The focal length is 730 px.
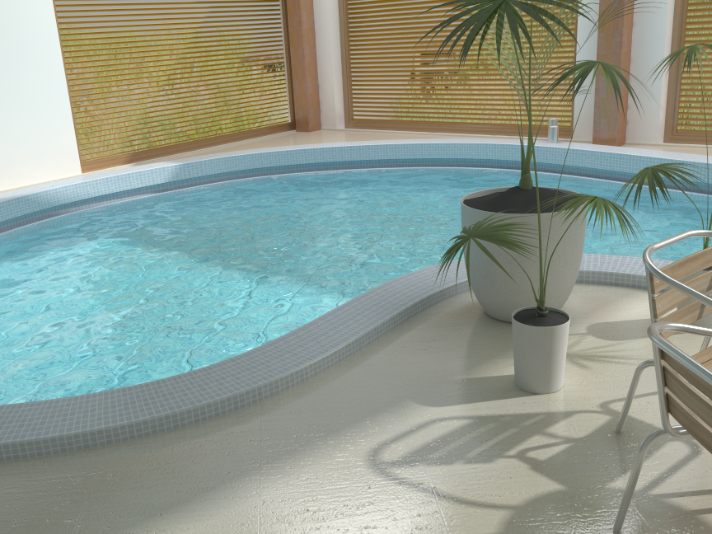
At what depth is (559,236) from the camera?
12.2 feet

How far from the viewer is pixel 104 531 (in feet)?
8.06

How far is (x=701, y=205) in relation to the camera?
7.17 metres

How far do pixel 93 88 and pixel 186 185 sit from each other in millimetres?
1877

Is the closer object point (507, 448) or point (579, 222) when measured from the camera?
point (507, 448)

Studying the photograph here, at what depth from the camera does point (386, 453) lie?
9.31ft

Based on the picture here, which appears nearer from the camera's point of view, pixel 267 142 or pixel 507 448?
pixel 507 448

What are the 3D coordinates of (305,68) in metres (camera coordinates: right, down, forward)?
(-0.81, -3.16, 11.65)

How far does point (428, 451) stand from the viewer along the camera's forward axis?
2841mm

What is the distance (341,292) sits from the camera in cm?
536

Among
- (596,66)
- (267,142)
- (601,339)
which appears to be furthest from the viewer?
(267,142)

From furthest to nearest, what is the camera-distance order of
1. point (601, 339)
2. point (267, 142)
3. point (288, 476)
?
point (267, 142)
point (601, 339)
point (288, 476)

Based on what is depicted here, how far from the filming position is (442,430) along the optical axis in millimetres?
2981

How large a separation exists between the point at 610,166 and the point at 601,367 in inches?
214

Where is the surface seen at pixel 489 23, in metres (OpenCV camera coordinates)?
(0.46, -0.84, 2.55)

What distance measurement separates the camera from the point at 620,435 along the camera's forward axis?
2889 mm

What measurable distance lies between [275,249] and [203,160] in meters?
3.37

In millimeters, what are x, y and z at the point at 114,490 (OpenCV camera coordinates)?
(-897, 830, 2677)

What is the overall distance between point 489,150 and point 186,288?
511 cm

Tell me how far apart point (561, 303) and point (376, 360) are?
1.08 m

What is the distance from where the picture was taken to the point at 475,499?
8.33 ft

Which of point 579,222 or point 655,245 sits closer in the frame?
point 655,245

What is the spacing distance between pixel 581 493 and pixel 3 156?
7.88 metres
